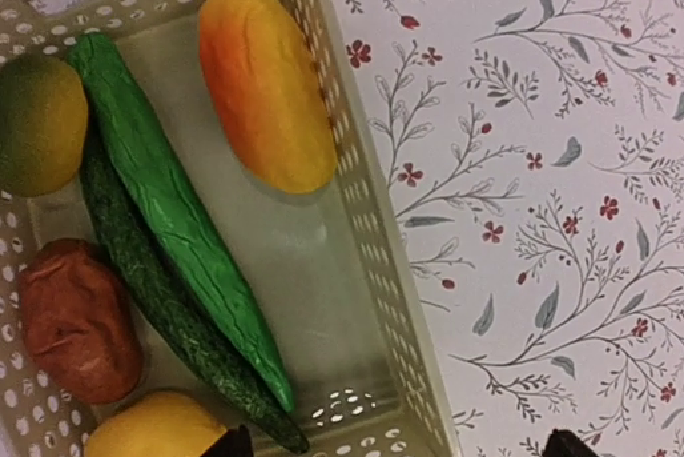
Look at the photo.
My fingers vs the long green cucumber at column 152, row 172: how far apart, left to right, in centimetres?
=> It comes to 12.6 cm left.
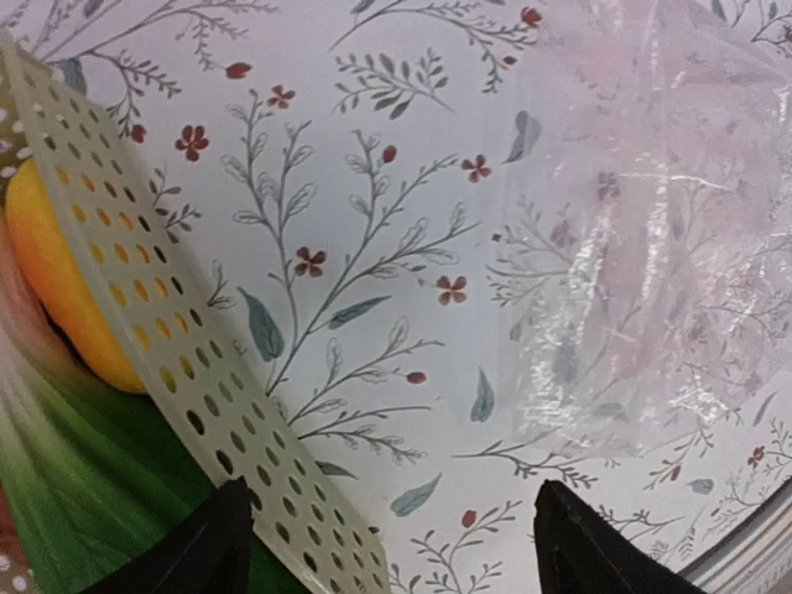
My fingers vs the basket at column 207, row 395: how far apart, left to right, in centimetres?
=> It comes to 6.1 cm left.
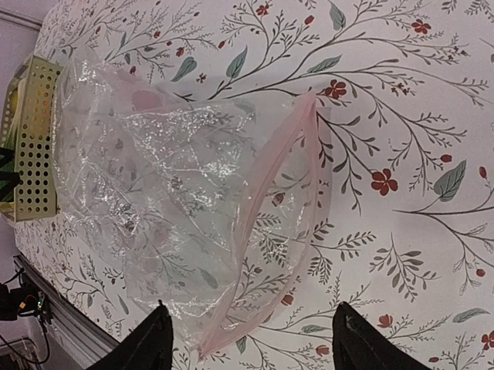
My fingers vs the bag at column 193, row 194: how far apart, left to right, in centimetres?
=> It comes to 5.0 cm left.
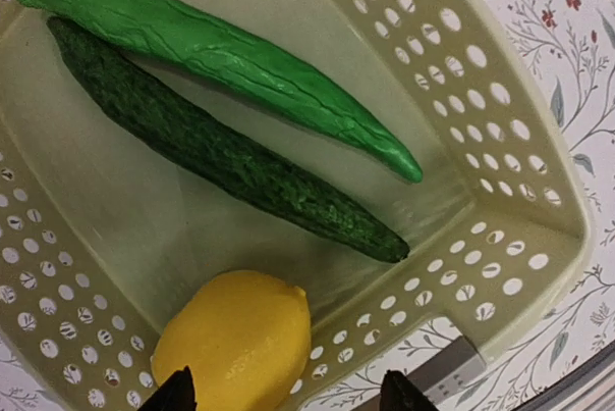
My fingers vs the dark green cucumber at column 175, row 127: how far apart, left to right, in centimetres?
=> It comes to 4.9 cm left.
